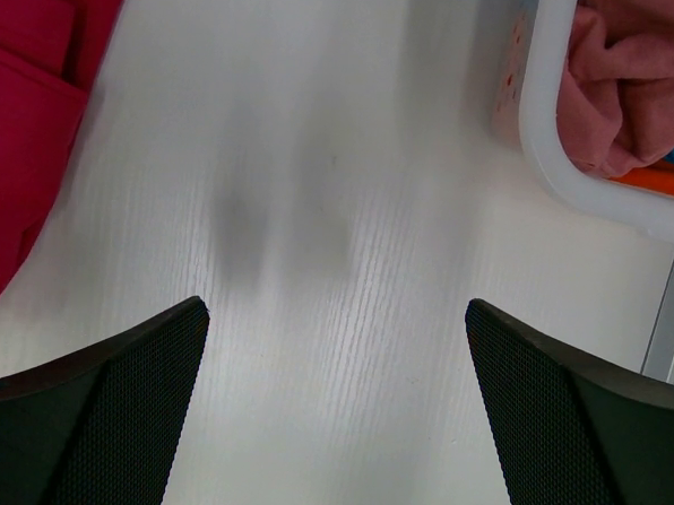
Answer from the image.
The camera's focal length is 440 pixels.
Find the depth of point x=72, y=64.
21.9 centimeters.
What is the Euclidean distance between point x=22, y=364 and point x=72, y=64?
16.3 centimeters.
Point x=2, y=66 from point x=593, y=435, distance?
25.5 centimeters.
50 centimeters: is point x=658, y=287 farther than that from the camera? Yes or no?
No.
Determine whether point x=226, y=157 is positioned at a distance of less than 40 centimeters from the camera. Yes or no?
Yes.
